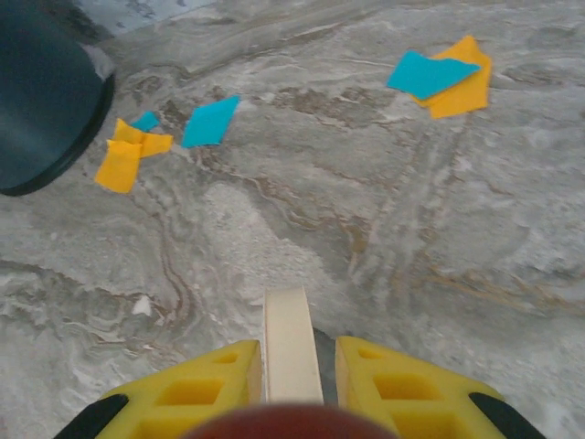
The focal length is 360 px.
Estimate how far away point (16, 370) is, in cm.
34.4
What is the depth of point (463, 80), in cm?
28.2
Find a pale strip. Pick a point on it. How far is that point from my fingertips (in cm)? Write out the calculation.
Where the fingertips would meet: at (297, 355), depth ≈ 9.3 cm
Pale strip: at (293, 380), depth ≈ 14.7 cm
Ahead = object depth - fingertip depth = 14.7 - 9.3 = 5.4 cm
Right of the fingertips ≈ -0.1 cm
Down from the fingertips ≈ 3.1 cm
Total distance = √(ahead² + right² + down²) = √(5.4² + (-0.1)² + 3.1²) = 6.2 cm
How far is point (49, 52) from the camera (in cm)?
41.5
